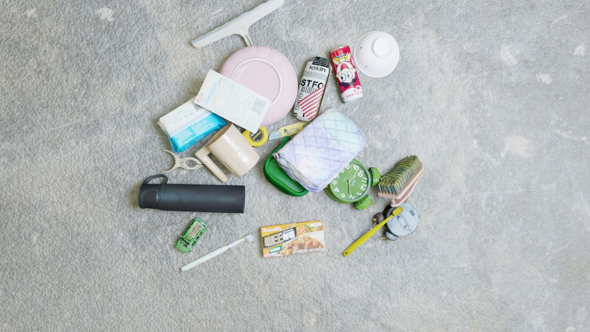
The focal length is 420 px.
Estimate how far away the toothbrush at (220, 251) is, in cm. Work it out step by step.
Opposite edges: (180, 269), (252, 237)
Real span across the line of sight ~ 19.5 cm
Apparent span = sqrt((252 - 180)**2 + (269 - 237)**2) = 79 px
Depth = focal length * real span / apparent span = 420 * 19.5 / 79 = 103.7 cm
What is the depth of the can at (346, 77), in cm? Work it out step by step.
Opposite edges: (339, 47), (353, 100)
Real span across the line of sight ~ 13.4 cm
Apparent span = sqrt((353 - 339)**2 + (100 - 47)**2) = 55 px
Depth = focal length * real span / apparent span = 420 * 13.4 / 55 = 102.3 cm
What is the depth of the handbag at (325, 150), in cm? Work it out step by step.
Opposite edges: (292, 178), (352, 121)
Real span across the line of sight ~ 19.2 cm
Apparent span = sqrt((352 - 292)**2 + (178 - 121)**2) = 83 px
Depth = focal length * real span / apparent span = 420 * 19.2 / 83 = 97.2 cm
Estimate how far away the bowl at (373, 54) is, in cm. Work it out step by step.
Opposite edges: (353, 54), (399, 54)
Real span across the line of sight ~ 11.5 cm
Apparent span = 399 - 353 = 46 px
Depth = focal length * real span / apparent span = 420 * 11.5 / 46 = 105.0 cm
